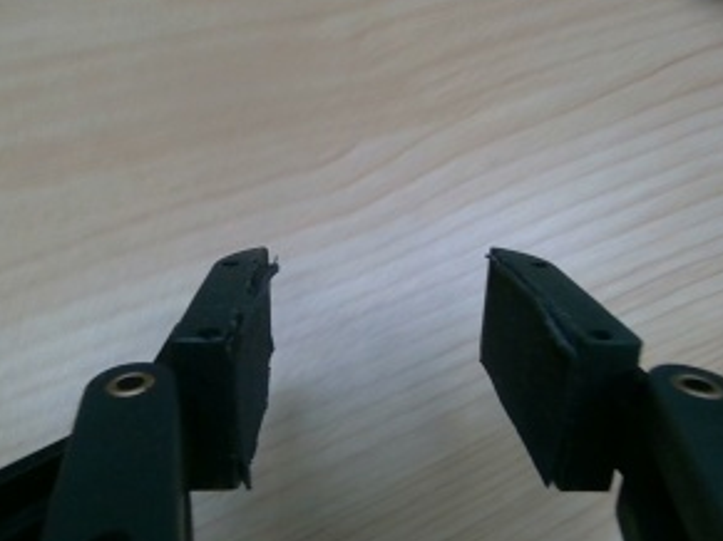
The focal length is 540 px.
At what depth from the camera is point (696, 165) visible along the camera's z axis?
163 millimetres

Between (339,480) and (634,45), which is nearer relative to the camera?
(339,480)

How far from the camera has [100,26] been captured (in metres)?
0.181

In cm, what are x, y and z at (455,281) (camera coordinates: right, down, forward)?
(2.3, 0.3, 13.7)

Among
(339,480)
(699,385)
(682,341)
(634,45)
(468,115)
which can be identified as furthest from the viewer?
(634,45)

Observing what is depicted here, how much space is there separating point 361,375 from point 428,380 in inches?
0.60

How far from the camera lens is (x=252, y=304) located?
0.081m

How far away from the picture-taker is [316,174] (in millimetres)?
152

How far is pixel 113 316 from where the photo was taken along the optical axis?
125 mm

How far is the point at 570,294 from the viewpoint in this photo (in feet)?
0.274

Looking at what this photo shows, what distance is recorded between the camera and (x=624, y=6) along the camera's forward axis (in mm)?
204

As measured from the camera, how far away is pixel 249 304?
0.080m

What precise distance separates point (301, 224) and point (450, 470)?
70 mm

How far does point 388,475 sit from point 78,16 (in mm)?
184

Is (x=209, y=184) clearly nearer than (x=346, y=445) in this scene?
No

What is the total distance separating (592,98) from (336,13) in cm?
9.2

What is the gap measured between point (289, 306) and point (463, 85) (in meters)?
0.096

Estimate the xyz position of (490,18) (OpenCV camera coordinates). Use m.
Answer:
(0.046, -0.091, 0.195)

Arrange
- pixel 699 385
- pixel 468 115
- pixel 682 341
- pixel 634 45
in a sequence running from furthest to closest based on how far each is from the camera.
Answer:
pixel 634 45 > pixel 468 115 > pixel 682 341 > pixel 699 385

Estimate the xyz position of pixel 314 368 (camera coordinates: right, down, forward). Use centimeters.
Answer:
(-1.1, 2.2, 12.3)

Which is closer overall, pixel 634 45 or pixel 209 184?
pixel 209 184

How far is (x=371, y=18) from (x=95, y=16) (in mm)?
98

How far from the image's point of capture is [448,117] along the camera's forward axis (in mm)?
167
